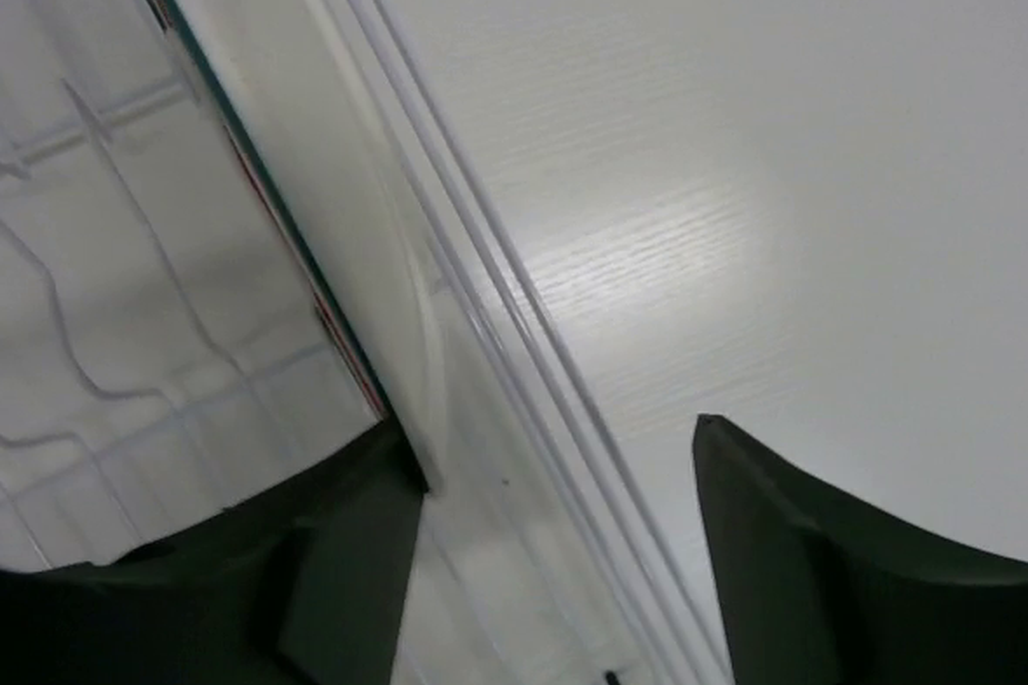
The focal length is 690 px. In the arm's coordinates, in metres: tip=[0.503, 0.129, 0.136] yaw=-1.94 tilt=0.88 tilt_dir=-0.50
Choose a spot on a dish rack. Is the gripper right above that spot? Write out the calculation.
Dish rack: pixel (176, 365)
Where the gripper would land: (509, 384)
Error right in the picture: about -0.130 m
Error up in the picture: about 0.010 m
Picture right, in the arm's axes = (cos(yaw), sin(yaw)) = (cos(-1.94), sin(-1.94)) = (-0.361, -0.933)
Picture up, in the arm's axes = (-sin(yaw), cos(yaw)) = (0.933, -0.361)
Move = error right * picture right + error up * picture up = -0.130 * (-0.361, -0.933) + 0.010 * (0.933, -0.361) = (0.056, 0.118) m
Target = tip + move = (0.503, 0.129) + (0.056, 0.118) = (0.559, 0.247) m
Distance to move = sqrt(0.056^2 + 0.118^2) = 0.131 m
Lined up (within 0.02 m)? 0.131 >= 0.02, so no
